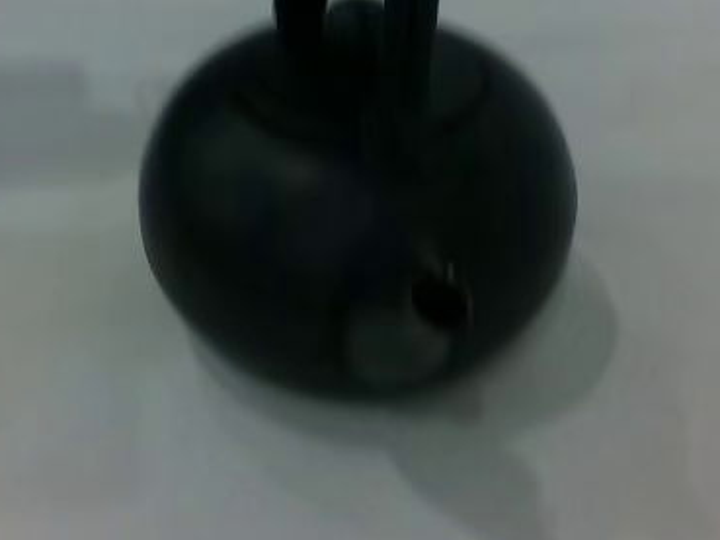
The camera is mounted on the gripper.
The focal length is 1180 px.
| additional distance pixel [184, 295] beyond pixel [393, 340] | 48 millimetres. |
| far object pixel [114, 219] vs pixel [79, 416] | Pixel [114, 219]. |
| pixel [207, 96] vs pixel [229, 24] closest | Pixel [207, 96]. |
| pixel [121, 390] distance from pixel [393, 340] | 112 millimetres. |
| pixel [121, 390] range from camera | 364 millimetres. |
